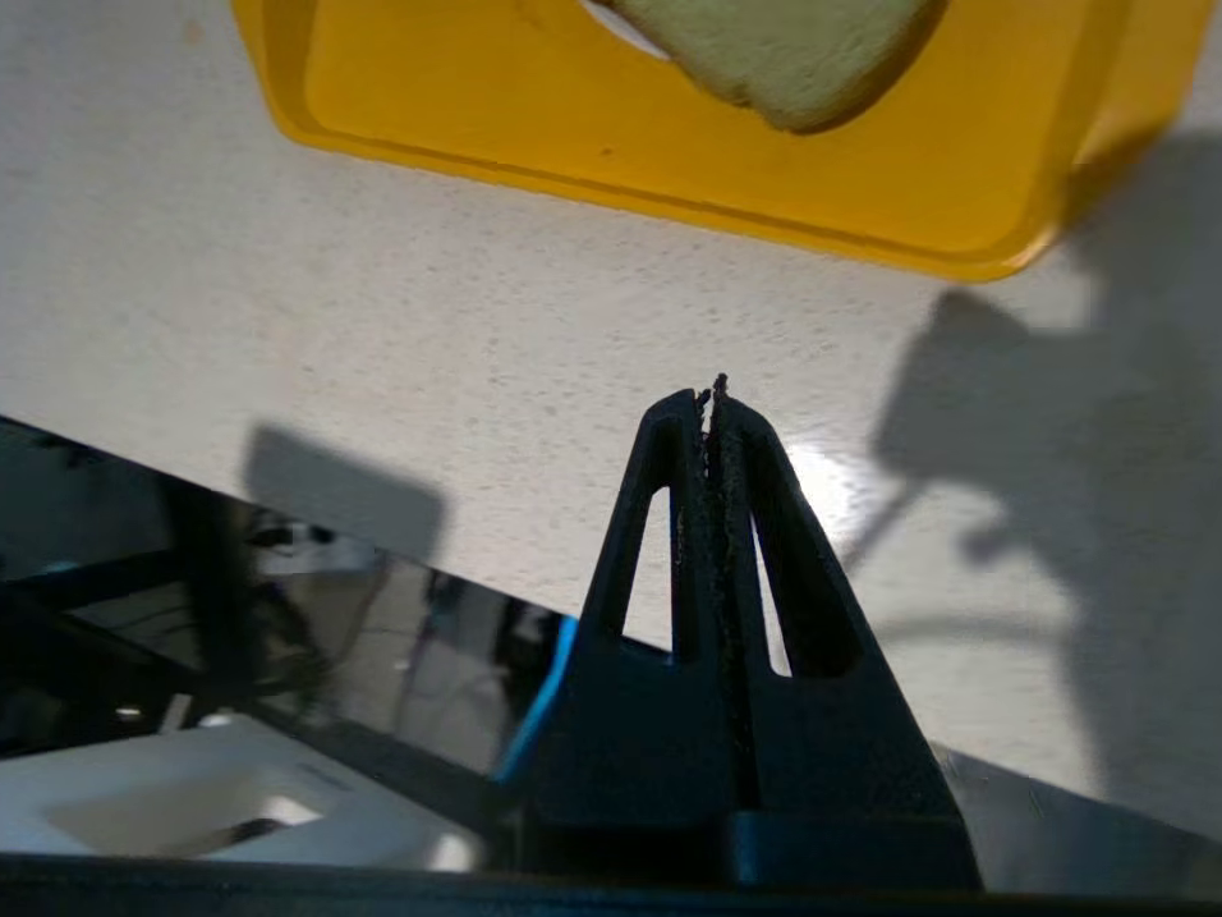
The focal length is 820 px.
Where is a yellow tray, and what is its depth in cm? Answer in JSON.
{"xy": [492, 91], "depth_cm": 38.8}
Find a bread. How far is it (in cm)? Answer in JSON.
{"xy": [793, 59], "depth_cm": 30.6}
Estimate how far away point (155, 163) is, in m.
0.465
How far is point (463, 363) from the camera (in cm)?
41.1
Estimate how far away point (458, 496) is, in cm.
42.0
